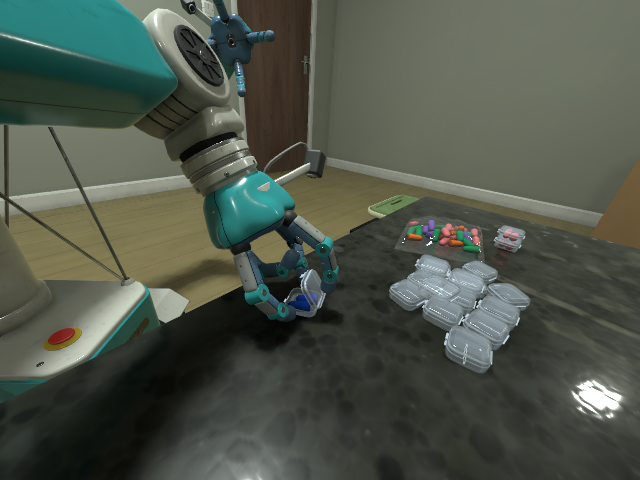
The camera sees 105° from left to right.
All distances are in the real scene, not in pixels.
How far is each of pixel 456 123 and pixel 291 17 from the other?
67.35 inches

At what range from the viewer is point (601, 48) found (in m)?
1.49

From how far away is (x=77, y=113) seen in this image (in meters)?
0.14

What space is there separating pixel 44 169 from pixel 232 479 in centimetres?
206.0

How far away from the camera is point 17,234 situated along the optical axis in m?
1.20

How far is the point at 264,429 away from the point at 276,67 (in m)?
2.69

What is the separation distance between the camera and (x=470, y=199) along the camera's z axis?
2171 mm

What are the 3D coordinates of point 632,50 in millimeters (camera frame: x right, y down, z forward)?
(1795, -1089, 1420)

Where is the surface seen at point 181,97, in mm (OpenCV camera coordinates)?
(-99, -102, 176)

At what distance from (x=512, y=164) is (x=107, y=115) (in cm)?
247.7

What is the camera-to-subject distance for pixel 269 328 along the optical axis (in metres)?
0.24

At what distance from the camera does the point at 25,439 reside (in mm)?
154

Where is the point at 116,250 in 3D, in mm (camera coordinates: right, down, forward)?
(-922, 48, 1120)

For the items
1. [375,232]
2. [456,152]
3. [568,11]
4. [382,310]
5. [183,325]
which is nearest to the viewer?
[183,325]

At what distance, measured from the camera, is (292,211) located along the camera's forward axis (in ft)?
0.74

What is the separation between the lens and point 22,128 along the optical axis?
1308mm

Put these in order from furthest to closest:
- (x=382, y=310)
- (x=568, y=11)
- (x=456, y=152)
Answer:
(x=456, y=152) → (x=568, y=11) → (x=382, y=310)

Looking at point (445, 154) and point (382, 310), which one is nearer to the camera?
point (382, 310)

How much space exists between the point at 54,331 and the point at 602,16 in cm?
278.4

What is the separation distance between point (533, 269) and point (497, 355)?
218 millimetres

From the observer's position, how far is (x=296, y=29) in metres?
2.25

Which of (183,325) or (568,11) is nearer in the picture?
(183,325)

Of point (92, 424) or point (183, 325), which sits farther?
point (183, 325)
